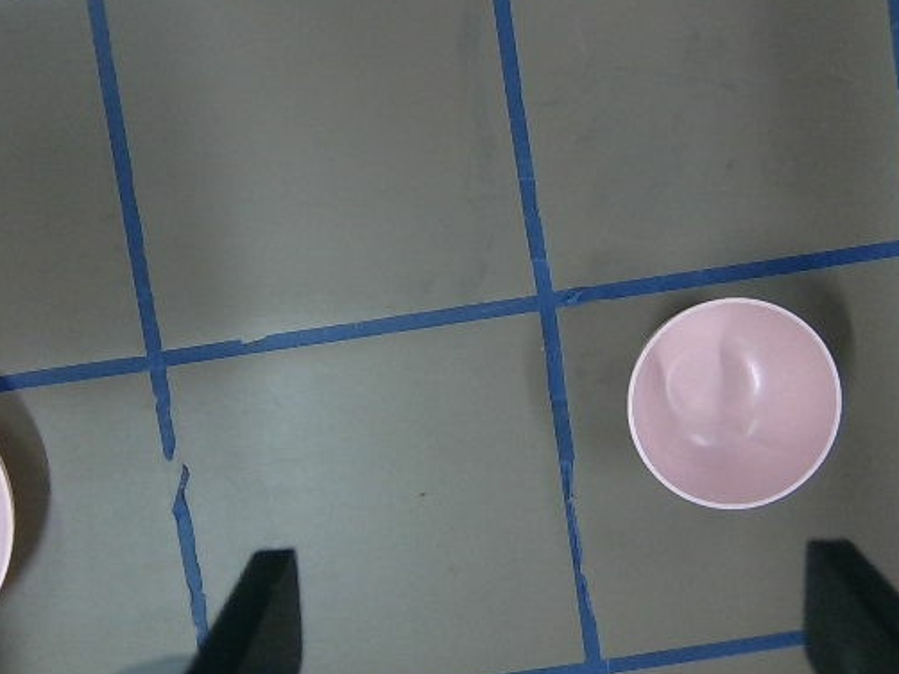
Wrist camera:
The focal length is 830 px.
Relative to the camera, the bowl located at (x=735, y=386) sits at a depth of 51.4 centimetres.
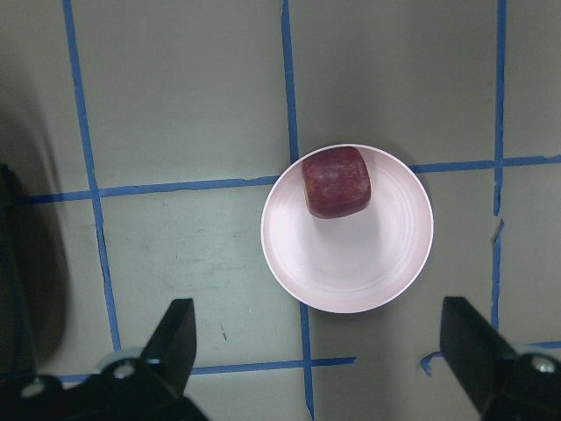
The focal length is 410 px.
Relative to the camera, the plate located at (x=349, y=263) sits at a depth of 49.7 centimetres.
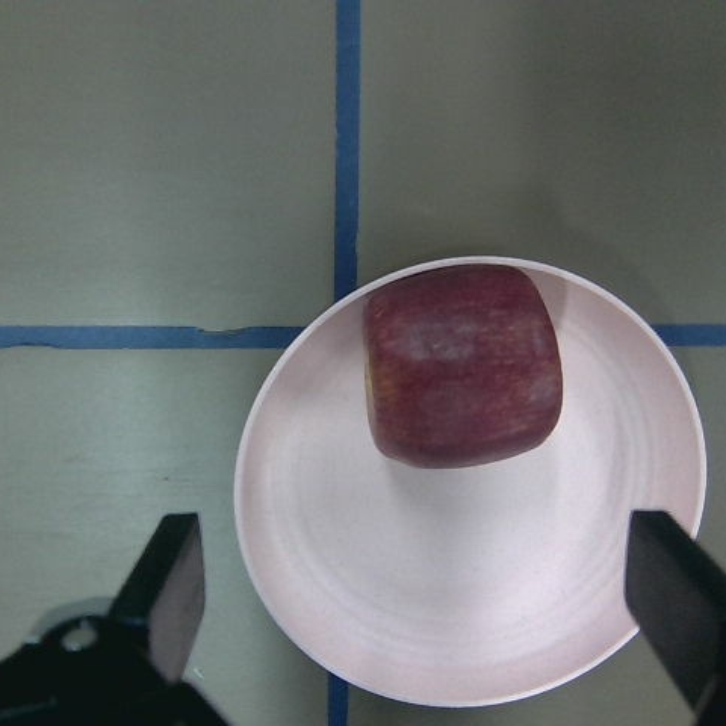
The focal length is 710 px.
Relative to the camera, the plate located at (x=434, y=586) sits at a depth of 32.5 centimetres.
